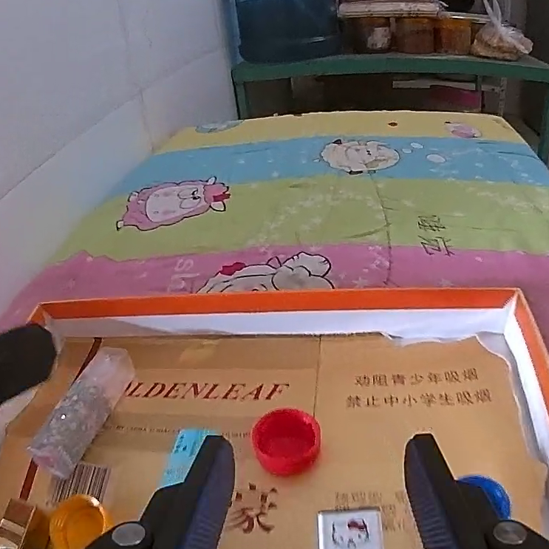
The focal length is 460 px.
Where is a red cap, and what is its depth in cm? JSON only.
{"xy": [285, 441], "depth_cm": 20.7}
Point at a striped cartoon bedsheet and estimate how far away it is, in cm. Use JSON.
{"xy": [366, 198], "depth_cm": 39.7}
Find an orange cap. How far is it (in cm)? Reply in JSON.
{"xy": [77, 522], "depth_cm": 17.1}
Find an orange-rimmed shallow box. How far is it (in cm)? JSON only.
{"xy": [281, 298], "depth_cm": 25.1}
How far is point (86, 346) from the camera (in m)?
0.27
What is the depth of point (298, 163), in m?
0.47
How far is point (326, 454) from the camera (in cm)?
20.5
